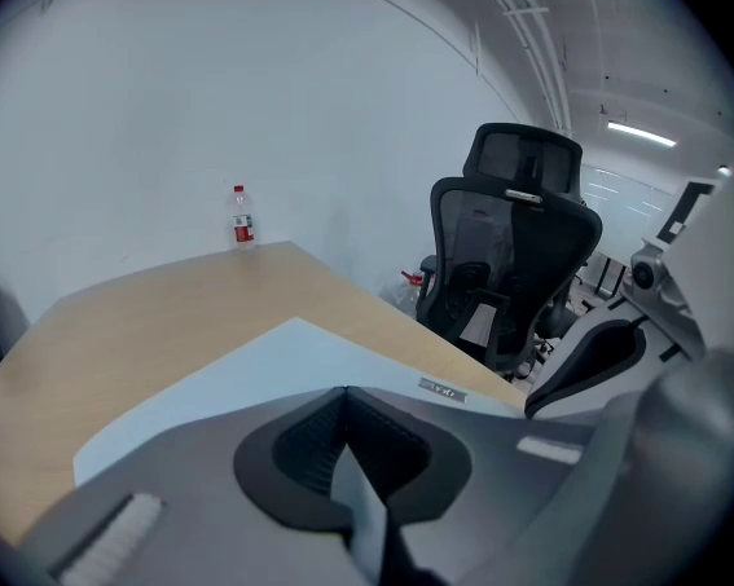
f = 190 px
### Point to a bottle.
(242, 215)

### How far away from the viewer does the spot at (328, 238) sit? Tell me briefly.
86.4 centimeters, roughly.

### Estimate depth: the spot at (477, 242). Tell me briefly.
60.3 centimeters from the camera.

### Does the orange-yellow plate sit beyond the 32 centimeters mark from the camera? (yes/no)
I can't spot any orange-yellow plate.

